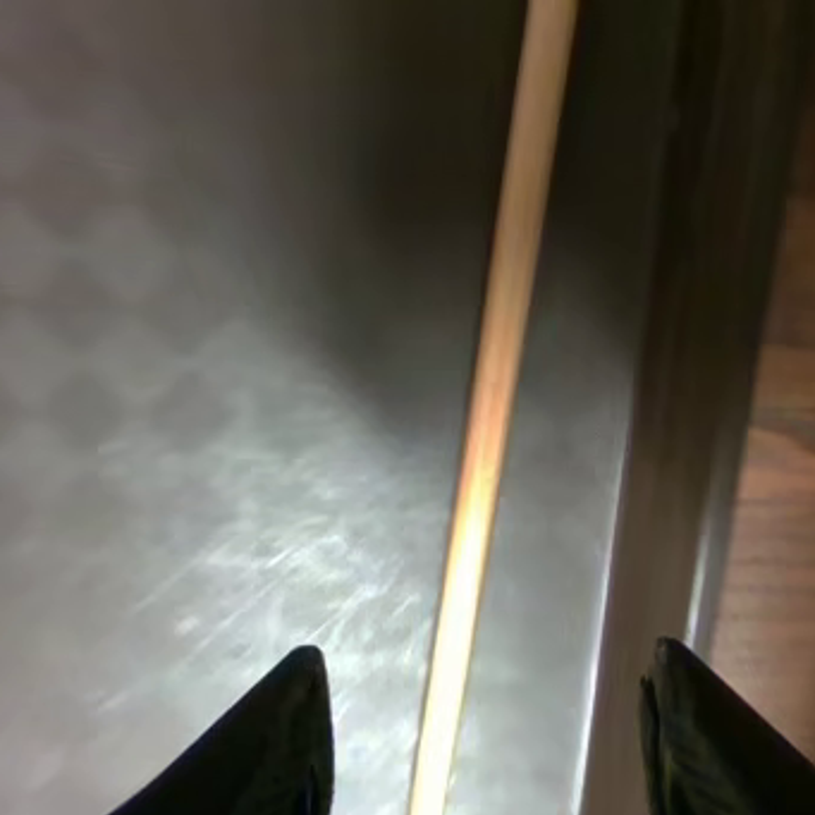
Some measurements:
Up or down relative to the camera picture to get the arm pointing at the chopstick at (486, 452)?

Up.

Going 10 cm along the direction the fingers point: short of the brown serving tray at (29, 362) still? (Y/N)

N.

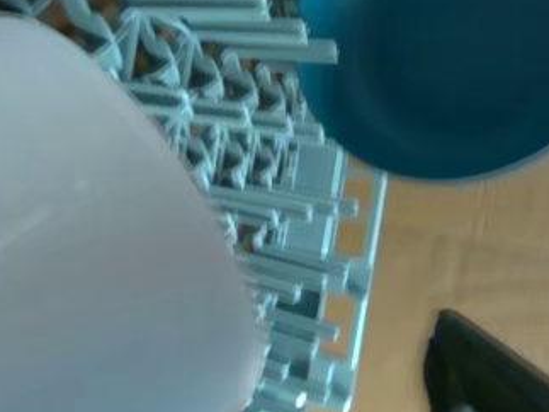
Going 20 cm along the direction the fingers point: short of the dishwasher rack at (272, 177) still? (Y/N)

Y.

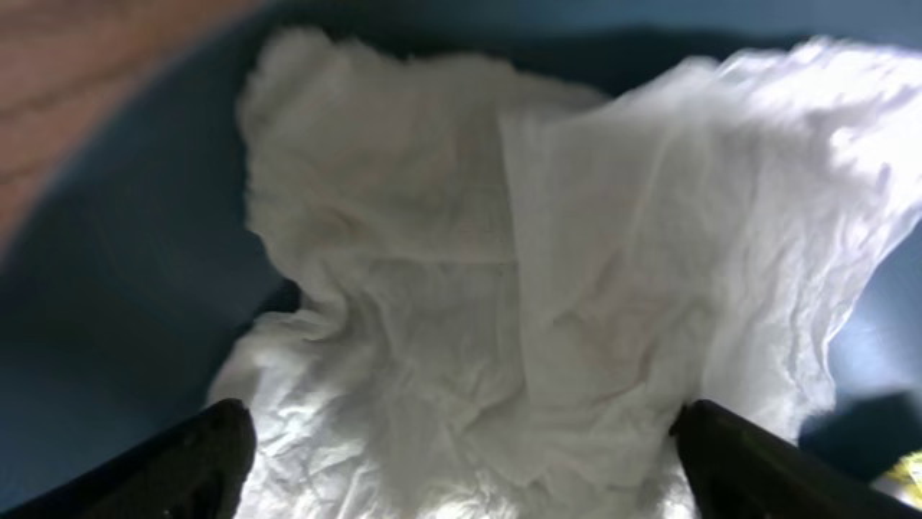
Going 1 cm along the direction the fingers point: short of the dark blue dish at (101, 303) still? (Y/N)

Y.

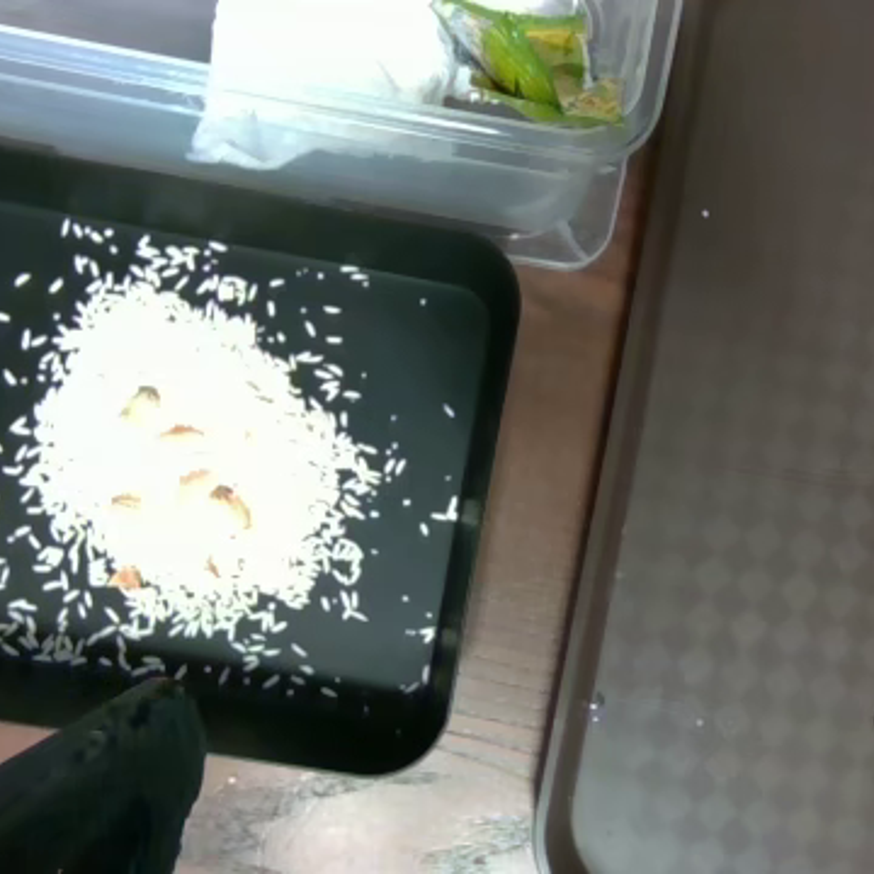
Going 10 cm along the direction the fingers point: short of the napkin at (324, 61) still? (Y/N)

Y.

